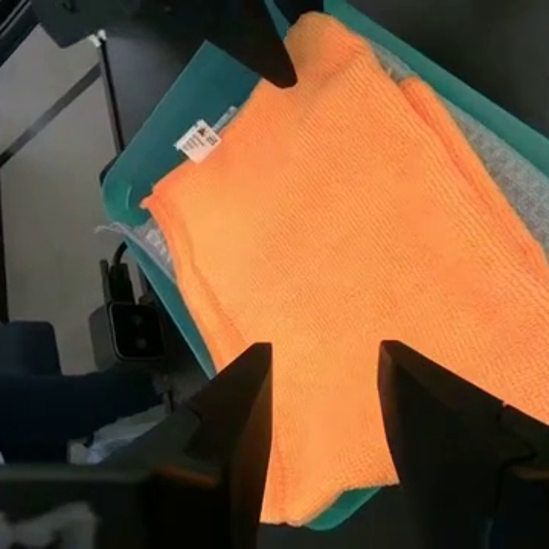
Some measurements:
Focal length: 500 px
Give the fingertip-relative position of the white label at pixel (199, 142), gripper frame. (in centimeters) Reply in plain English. 5.6cm left, 2.8cm up and 20.3cm forward to reach the white label at pixel (199, 142).
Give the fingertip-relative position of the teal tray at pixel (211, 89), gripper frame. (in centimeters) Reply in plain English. 5.3cm left, 5.7cm up and 24.4cm forward to reach the teal tray at pixel (211, 89).
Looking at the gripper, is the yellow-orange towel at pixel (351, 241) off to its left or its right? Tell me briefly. Right.
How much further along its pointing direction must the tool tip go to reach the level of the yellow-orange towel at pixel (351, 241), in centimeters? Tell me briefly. Looks like 11.8cm.
